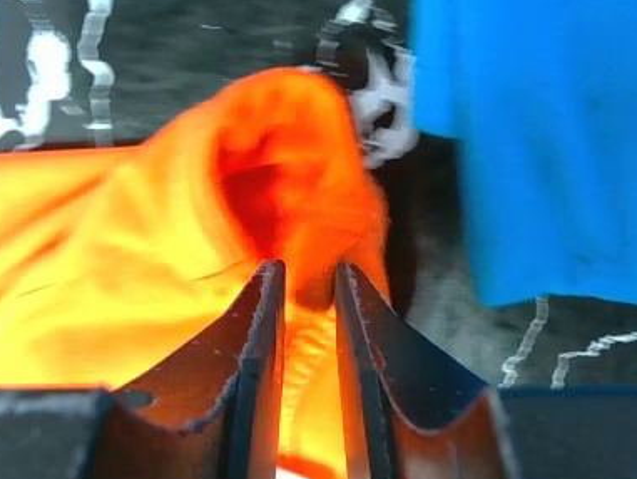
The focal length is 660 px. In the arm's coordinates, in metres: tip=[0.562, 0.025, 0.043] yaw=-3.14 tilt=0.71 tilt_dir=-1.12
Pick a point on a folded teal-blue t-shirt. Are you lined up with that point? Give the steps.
Folded teal-blue t-shirt: pixel (627, 32)
Going straight down, the gripper lands at: (313, 269)
Offset right in the image ≈ 0.062 m
Offset up in the image ≈ 0.054 m
Image right, in the arm's axes = (cos(yaw), sin(yaw)) = (cos(-3.14), sin(-3.14)) = (-1.000, -0.002)
Image up, in the arm's axes = (-sin(yaw), cos(yaw)) = (0.002, -1.000)
Move = offset right × image right + offset up × image up = 0.062 × (-1.000, -0.002) + 0.054 × (0.002, -1.000) = (-0.062, -0.054) m
Goal = tip + move = (0.562, 0.025) + (-0.062, -0.054) = (0.500, -0.029) m
Distance to move = √((-0.062)² + (-0.054)²) = 0.082 m
Lined up (within 0.02 m)? 0.082 ≥ 0.02, so no
